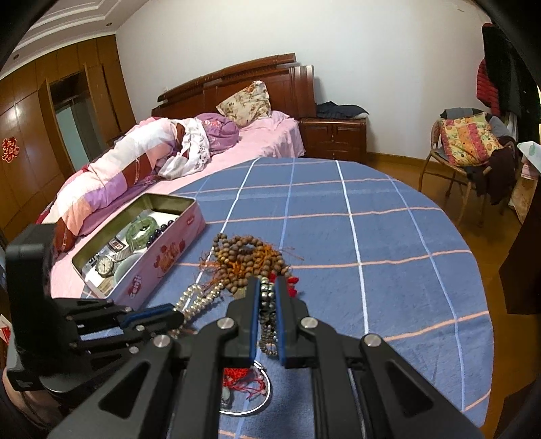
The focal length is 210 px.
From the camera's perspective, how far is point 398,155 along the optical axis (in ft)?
5.207

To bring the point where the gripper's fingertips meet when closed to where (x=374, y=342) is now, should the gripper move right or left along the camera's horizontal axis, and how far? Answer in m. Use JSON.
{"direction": "right", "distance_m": 0.039}

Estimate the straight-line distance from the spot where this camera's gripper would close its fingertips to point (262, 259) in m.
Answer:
0.088

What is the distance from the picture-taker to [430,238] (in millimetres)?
198

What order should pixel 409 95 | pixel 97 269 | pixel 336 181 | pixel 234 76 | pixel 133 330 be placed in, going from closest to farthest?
pixel 133 330 → pixel 97 269 → pixel 336 181 → pixel 409 95 → pixel 234 76

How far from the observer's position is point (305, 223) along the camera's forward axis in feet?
0.904

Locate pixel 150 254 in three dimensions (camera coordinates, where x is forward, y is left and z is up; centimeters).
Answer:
(22.4, 13.6, -2.9)

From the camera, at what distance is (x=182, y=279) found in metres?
0.238

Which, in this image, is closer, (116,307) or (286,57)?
(116,307)

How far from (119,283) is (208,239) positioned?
0.141 m

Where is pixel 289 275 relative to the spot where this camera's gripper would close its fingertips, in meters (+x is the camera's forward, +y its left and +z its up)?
(0.083, -0.026, -0.010)

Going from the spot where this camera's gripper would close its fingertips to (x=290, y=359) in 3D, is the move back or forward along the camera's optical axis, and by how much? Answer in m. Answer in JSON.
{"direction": "back", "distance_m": 0.066}

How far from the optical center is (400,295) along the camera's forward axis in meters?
0.161

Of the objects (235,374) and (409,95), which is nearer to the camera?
(235,374)

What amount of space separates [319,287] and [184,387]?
0.570 ft

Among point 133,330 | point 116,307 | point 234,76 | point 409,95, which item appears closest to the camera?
point 133,330

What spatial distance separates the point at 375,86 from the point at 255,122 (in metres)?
1.129

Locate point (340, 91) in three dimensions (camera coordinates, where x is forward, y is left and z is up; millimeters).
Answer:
(1446, -680, 1237)

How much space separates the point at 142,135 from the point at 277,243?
962 mm

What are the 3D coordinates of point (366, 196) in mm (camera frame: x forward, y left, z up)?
(291, -159, 53)

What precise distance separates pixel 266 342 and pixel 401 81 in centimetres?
205.6

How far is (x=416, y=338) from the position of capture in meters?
0.122

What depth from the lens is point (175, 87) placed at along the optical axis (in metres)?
1.848

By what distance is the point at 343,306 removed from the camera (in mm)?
174

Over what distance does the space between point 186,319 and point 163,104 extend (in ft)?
8.900

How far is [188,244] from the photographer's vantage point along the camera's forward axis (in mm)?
287

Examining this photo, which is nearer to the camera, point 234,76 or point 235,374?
point 235,374
